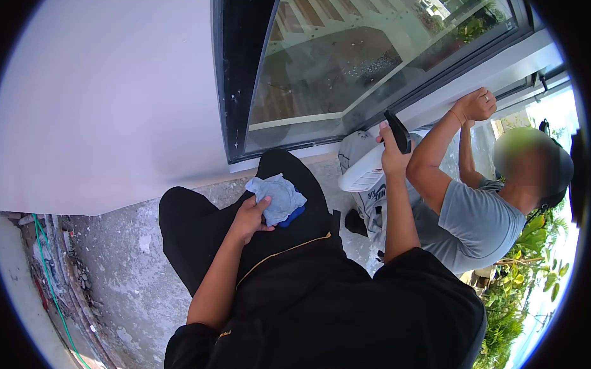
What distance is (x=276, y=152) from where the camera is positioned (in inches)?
24.64

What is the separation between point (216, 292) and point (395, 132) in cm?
47.2

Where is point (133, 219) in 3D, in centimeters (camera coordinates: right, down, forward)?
(-68.4, 15.5, 61.1)

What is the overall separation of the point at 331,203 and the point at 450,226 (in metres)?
0.595

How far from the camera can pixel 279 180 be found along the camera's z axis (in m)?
0.507

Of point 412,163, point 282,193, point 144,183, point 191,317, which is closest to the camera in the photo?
point 191,317

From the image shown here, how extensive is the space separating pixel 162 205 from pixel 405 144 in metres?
0.585

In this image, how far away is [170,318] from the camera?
60.5 centimetres

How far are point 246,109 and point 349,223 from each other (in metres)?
0.756

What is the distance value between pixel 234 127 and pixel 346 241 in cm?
74.4

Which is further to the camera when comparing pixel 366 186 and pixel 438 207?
pixel 366 186

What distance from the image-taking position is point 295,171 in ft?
2.010

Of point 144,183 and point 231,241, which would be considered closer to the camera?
point 231,241

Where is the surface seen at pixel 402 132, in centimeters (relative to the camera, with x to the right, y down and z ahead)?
(20.4, -9.6, 32.2)

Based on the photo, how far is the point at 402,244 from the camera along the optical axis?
1.128ft

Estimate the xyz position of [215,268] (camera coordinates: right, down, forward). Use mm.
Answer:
(-161, 174, 351)

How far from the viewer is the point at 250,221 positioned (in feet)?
1.328

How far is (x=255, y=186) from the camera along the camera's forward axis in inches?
18.37

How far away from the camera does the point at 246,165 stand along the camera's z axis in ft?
2.120

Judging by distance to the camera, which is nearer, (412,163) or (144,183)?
(412,163)

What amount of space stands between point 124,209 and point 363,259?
1.161m

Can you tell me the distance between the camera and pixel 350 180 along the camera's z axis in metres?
0.493

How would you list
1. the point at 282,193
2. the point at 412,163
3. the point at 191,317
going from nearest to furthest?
the point at 191,317 → the point at 412,163 → the point at 282,193
